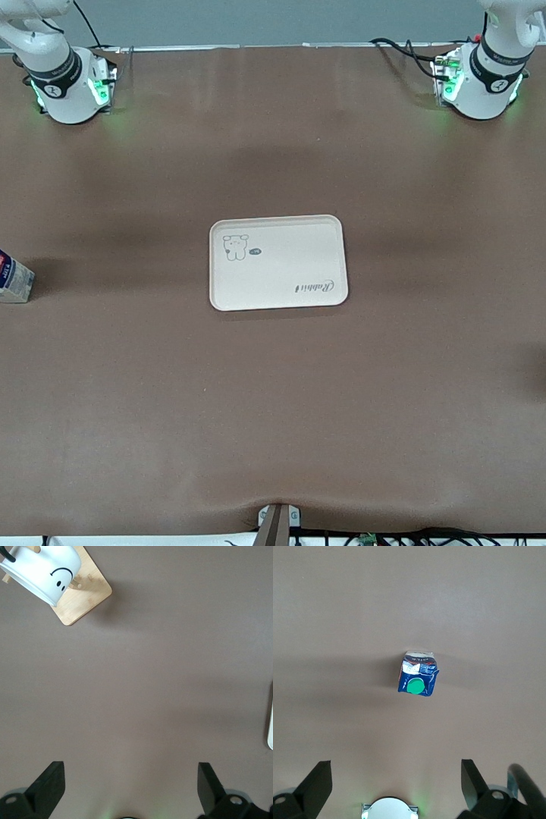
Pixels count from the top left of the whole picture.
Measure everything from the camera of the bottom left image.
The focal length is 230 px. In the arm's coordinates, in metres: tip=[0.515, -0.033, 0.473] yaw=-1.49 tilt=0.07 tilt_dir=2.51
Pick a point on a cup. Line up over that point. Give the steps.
Cup: at (45, 570)
Where the gripper would land: (150, 686)
Gap right in the image ≈ -0.140 m
Gap up in the image ≈ 0.210 m
Image right, in the arm's axes = (cos(yaw), sin(yaw)) = (cos(-1.49), sin(-1.49)) = (0.081, -0.997)
Image up, in the arm's axes = (-sin(yaw), cos(yaw)) = (0.997, 0.081)
Move = gap right · image right + gap up · image up = -0.140 · (0.081, -0.997) + 0.210 · (0.997, 0.081) = (0.198, 0.157) m
Goal = tip + move = (0.515, -0.033) + (0.198, 0.157) = (0.713, 0.124) m
Length of the move = √(0.198² + 0.157²) = 0.253 m
Lined up already (within 0.02 m)? 0.253 ≥ 0.02, so no
